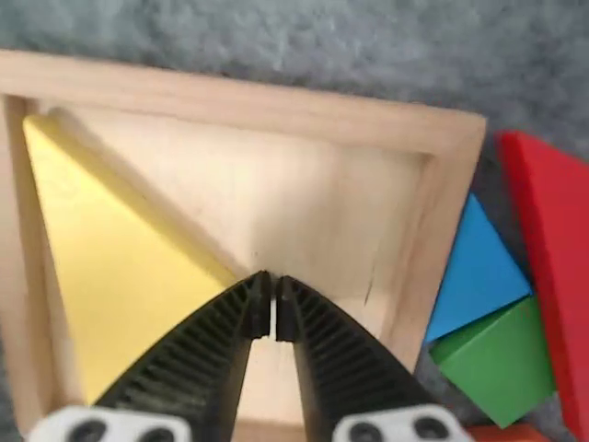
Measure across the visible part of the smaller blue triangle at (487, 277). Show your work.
True size: about 2.5 cm
Endpoints: (447, 265), (531, 291)
Size in pixels = sqrt((531 - 447)^2 + (291 - 265)^2) = 88 px
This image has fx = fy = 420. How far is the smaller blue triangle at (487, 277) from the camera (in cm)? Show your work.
Distance = focal length * true size / size in pixels = 420 * 2.5 / 88 = 11.9 cm
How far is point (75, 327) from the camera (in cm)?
13.4
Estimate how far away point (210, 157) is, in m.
0.114
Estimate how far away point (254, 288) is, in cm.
11.4
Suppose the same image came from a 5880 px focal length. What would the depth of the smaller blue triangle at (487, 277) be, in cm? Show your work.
Distance = focal length * true size / size in pixels = 5880 * 2.5 / 88 = 167.0 cm
